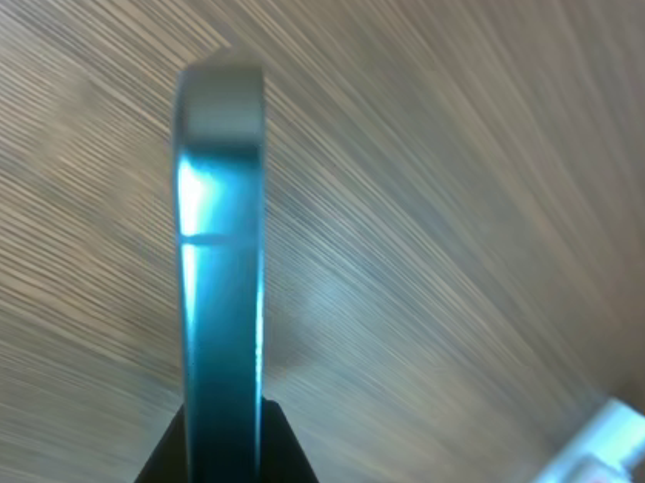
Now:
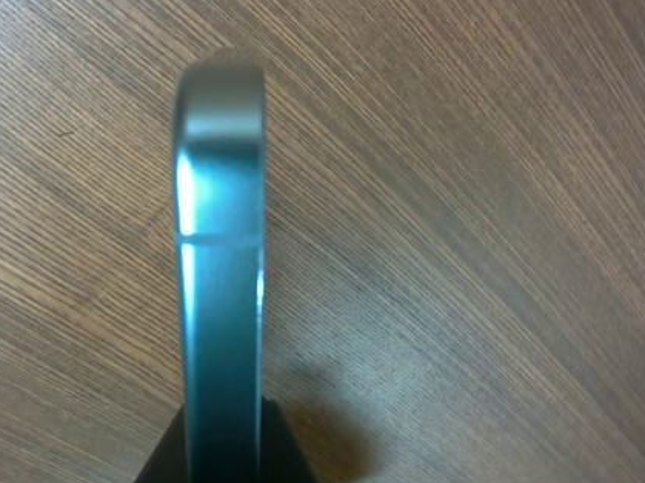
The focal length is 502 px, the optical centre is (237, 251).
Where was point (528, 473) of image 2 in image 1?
[437, 378]
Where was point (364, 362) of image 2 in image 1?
[278, 286]
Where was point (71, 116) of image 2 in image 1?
out of view
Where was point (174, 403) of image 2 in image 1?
[83, 342]
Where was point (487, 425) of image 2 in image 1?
[399, 338]
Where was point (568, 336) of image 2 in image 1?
[473, 248]
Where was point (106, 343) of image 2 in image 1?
[0, 285]
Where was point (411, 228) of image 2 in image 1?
[319, 146]
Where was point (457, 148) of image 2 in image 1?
[363, 60]
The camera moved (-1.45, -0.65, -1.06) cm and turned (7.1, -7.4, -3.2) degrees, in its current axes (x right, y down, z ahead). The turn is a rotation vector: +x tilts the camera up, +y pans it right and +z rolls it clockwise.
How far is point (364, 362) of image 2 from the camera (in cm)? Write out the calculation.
Match in image 1: (278, 286)
Lens distortion: small
Corrected for the turn = (278, 286) rotated by (-7.1, 7.4, 3.2) degrees = (342, 355)
Disparity in x = 342 - 364 = -22 px
Pixels from centre = 342 - 237 = 105 px
Depth = (focal length × move right - pixels from centre × move ahead) / disparity = (502 × (-1.45) - 105 × (-1.06)) / (-22) = (-727.9 - (-111.3)) / (-22) = -616.6 / (-22) = 28.0 cm
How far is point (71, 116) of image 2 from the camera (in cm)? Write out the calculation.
Match in image 1: out of view, so can't triangulate
Depth by eye ≈ 20.4 cm
